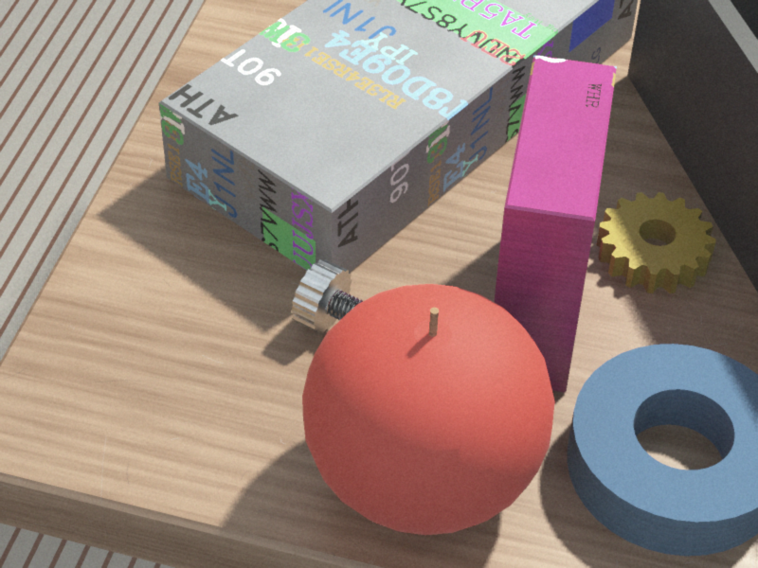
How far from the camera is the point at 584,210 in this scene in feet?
1.600

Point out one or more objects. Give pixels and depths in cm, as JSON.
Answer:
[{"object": "box", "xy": [554, 204], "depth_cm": 48.9}]

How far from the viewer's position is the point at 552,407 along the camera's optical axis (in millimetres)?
491

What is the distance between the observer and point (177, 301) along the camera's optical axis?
0.572m

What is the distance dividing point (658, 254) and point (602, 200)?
0.136 feet

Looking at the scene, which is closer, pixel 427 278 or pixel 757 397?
pixel 757 397

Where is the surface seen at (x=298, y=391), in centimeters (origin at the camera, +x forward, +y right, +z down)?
(54.6, -2.7, 3.6)

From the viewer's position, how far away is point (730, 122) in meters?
0.574

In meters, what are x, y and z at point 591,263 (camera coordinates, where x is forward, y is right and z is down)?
(0.588, 0.077, -0.007)

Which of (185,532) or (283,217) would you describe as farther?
(283,217)

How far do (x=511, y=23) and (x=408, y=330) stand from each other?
188 millimetres

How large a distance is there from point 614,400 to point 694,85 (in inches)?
5.49

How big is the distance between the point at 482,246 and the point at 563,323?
3.10 inches

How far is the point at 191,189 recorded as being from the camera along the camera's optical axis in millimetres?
605

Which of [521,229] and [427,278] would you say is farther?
[427,278]

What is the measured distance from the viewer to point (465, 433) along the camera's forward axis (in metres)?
0.462

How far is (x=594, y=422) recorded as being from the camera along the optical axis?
20.32 inches

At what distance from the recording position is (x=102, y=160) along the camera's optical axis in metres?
1.826
